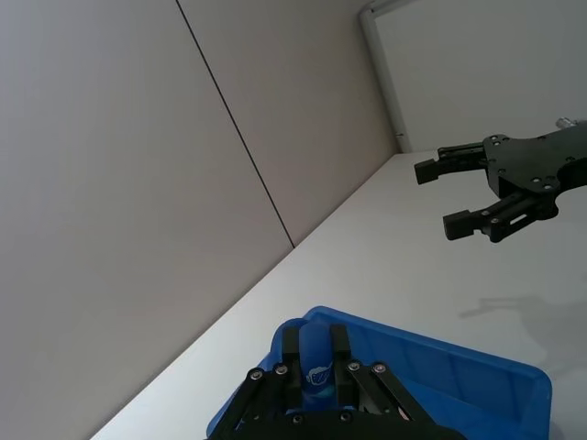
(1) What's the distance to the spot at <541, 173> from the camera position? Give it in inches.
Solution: 9.7 inches
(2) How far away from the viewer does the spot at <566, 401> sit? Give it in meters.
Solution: 0.300 meters
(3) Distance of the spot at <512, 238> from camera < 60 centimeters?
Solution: yes
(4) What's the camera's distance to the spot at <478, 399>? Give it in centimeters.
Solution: 31.8 centimeters
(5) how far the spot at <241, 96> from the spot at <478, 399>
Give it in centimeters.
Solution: 54.1 centimeters
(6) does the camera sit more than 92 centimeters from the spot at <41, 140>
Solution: no
